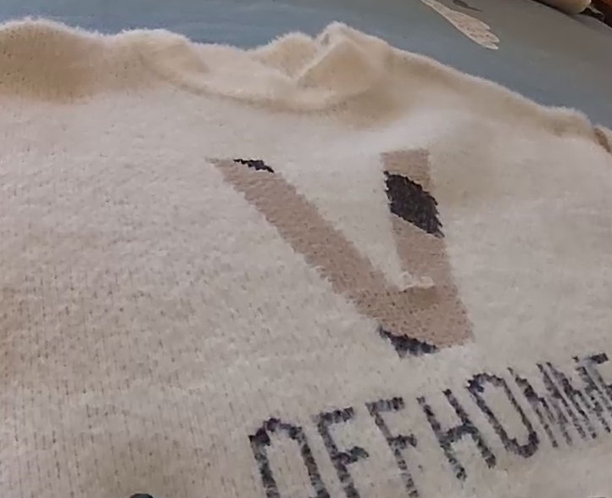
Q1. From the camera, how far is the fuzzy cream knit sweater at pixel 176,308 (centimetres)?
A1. Depth: 19.6 centimetres.

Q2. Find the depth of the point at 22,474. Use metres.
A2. I'd estimate 0.137 metres.

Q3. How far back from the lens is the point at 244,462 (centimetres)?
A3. About 15.8 centimetres.

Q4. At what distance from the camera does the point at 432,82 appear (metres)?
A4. It's about 0.391 metres away.

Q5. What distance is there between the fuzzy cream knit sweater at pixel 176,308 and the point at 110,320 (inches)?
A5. Straight line: 0.9 inches.

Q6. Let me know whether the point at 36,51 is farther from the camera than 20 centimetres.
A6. Yes

